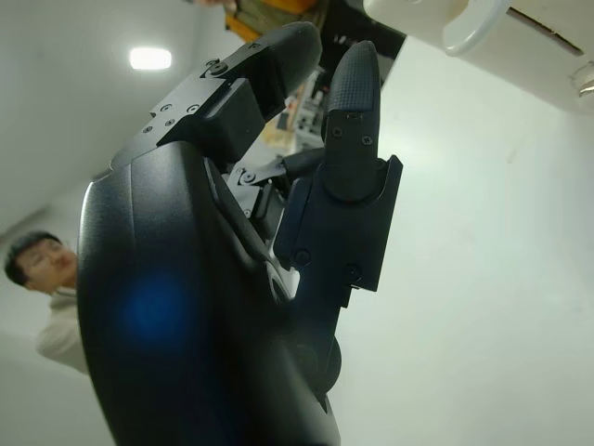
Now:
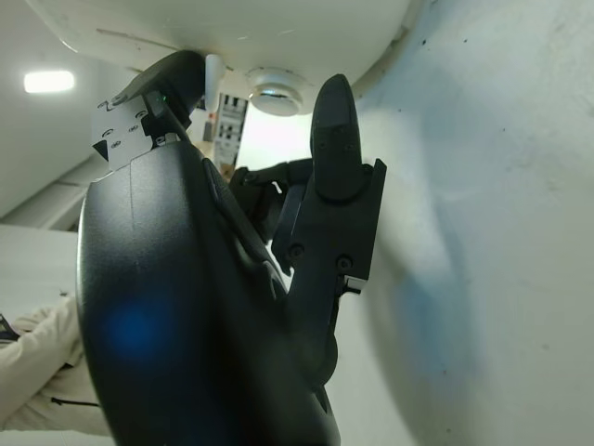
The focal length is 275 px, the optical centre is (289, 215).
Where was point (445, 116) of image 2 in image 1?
out of view
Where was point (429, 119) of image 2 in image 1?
out of view
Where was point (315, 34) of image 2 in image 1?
out of view
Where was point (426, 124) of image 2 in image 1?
out of view
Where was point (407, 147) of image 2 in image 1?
out of view
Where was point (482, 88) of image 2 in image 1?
out of view
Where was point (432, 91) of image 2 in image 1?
out of view
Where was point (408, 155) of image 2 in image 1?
out of view
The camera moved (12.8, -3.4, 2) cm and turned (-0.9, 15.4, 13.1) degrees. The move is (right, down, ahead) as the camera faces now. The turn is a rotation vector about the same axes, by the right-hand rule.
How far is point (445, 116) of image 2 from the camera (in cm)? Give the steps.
In image 1: out of view, so can't triangulate
Depth ≈ 10.3 cm
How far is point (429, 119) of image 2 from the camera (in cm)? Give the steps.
In image 1: out of view, so can't triangulate
Depth ≈ 11.1 cm
